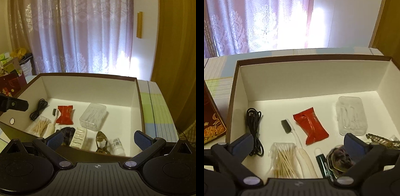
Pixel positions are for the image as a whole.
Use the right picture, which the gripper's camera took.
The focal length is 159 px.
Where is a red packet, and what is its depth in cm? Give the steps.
Pixel: (310, 128)
Endpoints: (303, 110), (318, 141)
Apparent size = √((318 − 303)² + (141 − 110)²) = 34 px
Actual size ≈ 6.9 cm
Depth = focal length × actual size / apparent size = 159 × 6.9 / 34 = 32.3 cm
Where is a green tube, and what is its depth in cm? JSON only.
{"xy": [325, 165], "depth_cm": 26.5}
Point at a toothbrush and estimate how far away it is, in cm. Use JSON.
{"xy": [304, 161], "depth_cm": 26.9}
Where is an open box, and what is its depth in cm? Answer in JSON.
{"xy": [313, 58], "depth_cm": 30.6}
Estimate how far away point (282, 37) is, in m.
1.41
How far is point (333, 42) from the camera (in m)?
1.00
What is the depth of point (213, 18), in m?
1.04
